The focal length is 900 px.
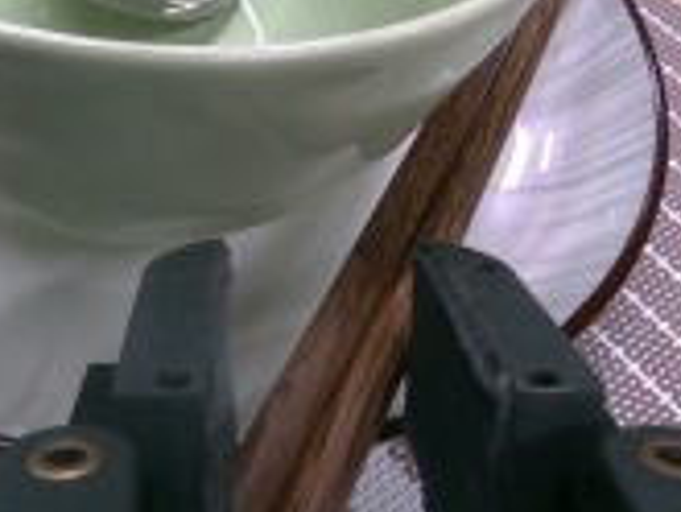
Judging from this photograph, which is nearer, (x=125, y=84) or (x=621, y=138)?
(x=125, y=84)

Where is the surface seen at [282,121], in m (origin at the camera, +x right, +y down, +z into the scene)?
(-0.007, -0.015, 0.097)

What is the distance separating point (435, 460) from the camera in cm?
9.0

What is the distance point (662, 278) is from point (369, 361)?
0.106 m

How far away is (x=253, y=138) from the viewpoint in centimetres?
9.8

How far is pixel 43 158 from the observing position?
0.098 meters

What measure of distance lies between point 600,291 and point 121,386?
3.29 inches

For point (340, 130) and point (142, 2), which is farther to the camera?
point (142, 2)

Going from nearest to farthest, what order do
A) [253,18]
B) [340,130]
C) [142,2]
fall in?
[340,130], [142,2], [253,18]

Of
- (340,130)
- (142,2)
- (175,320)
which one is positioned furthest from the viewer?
(142,2)

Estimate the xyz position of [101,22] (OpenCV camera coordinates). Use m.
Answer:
(-0.046, -0.045, 0.167)

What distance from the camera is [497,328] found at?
0.083 meters

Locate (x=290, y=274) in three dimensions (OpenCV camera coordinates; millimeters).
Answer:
(-9, 3, 161)

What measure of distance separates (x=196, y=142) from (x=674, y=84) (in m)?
0.161

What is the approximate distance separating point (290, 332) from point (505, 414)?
75mm

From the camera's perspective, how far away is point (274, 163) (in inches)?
4.16

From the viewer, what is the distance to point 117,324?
14.4cm

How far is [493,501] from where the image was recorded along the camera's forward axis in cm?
7.7

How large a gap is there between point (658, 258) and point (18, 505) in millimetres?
154

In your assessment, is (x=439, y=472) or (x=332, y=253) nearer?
(x=439, y=472)

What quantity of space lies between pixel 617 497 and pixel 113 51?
0.057 m

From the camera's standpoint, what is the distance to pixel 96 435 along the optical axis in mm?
69

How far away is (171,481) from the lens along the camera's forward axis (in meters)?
0.072
